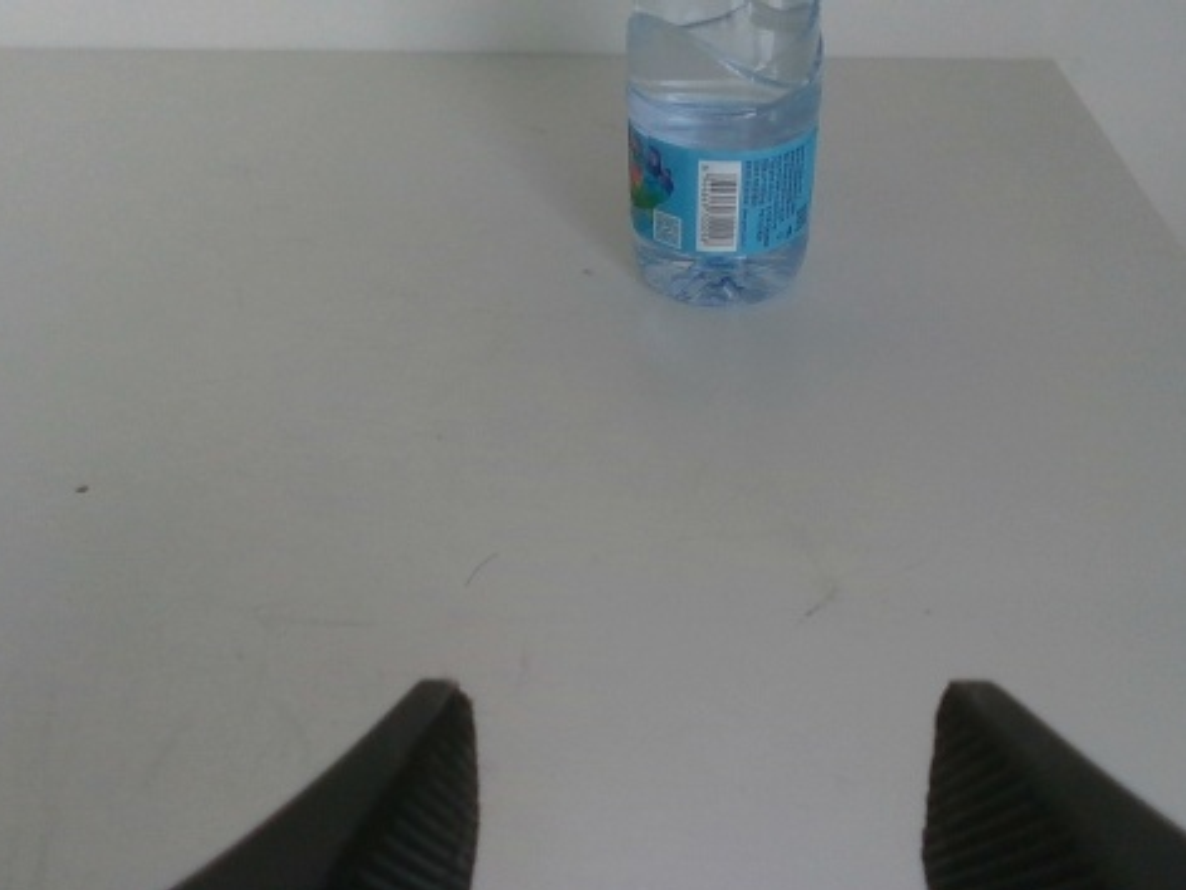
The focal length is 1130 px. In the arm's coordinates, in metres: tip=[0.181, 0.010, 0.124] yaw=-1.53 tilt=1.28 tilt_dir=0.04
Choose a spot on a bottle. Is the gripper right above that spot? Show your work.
Bottle: at (719, 152)
Going straight down, the gripper lands: below the picture
Gap right in the picture ≈ 0.014 m
Gap up in the picture ≈ 0.277 m
Picture right, in the arm's axes = (cos(yaw), sin(yaw)) = (cos(-1.53), sin(-1.53)) = (0.041, -0.999)
Picture up, in the arm's axes = (-sin(yaw), cos(yaw)) = (0.999, 0.041)
Move = gap right × picture right + gap up × picture up = 0.014 × (0.041, -0.999) + 0.277 × (0.999, 0.041) = (0.277, -0.003) m
Goal = tip + move = (0.181, 0.010) + (0.277, -0.003) = (0.458, 0.007) m
Length of the move = √(0.277² + (-0.003)²) = 0.277 m
Lined up (within 0.02 m)? 0.277 ≥ 0.02, so no
